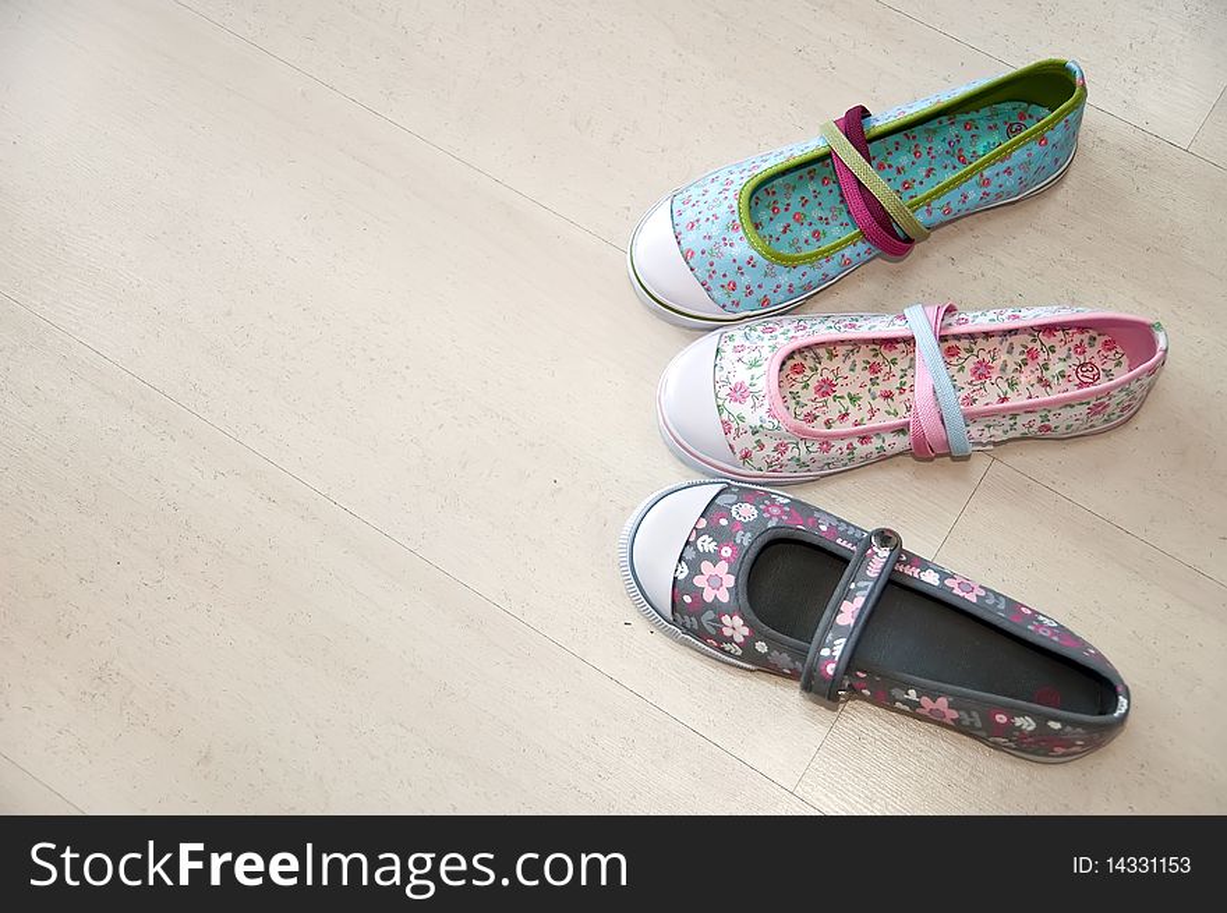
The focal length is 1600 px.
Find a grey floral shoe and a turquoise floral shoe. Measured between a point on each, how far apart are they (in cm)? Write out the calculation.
Grey floral shoe: at (863, 619), depth ~ 68.7 cm
Turquoise floral shoe: at (854, 194), depth ~ 72.5 cm
Offset in the image plane ~ 18.9 cm
Depth offset = 72.5 - 68.7 = 3.8 cm
Distance = sqrt(offset in the image plane**2 + depth offset**2) = sqrt(18.9**2 + 3.8**2) = 19.3 cm
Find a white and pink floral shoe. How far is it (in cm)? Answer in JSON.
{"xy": [900, 388], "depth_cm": 73.5}
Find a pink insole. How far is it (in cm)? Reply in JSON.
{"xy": [966, 364], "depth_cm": 73.2}
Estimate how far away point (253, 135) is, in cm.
78.7
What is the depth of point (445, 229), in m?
0.774
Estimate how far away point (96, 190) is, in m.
0.787
